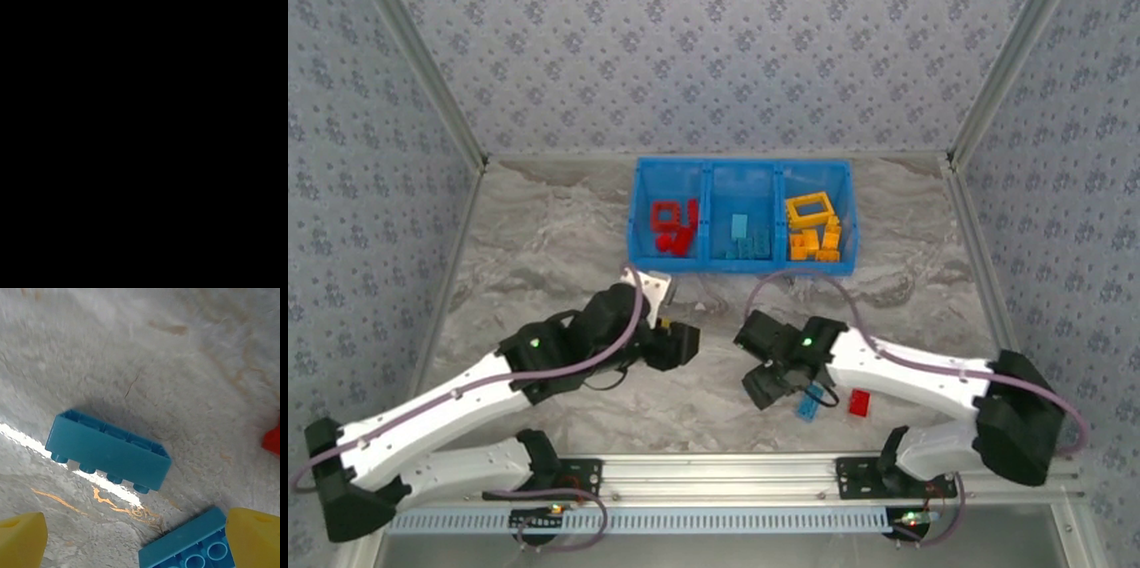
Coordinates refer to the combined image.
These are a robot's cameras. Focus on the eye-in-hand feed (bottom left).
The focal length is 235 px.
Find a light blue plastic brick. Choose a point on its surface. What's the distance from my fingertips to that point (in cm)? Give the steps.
Where the fingertips would meet: pixel (136, 520), depth ≈ 9.3 cm
Light blue plastic brick: pixel (109, 451), depth ≈ 11.9 cm
Ahead = object depth - fingertip depth = 11.9 - 9.3 = 2.6 cm
Right of the fingertips ≈ -1.3 cm
Down from the fingertips ≈ -2.5 cm
Total distance = sqrt(ahead^2 + right^2 + down^2) = sqrt(2.6^2 + (-1.3)^2 + (-2.5)^2) = 3.8 cm
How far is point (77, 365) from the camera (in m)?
0.14
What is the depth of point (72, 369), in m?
0.14
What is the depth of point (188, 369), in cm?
14.4
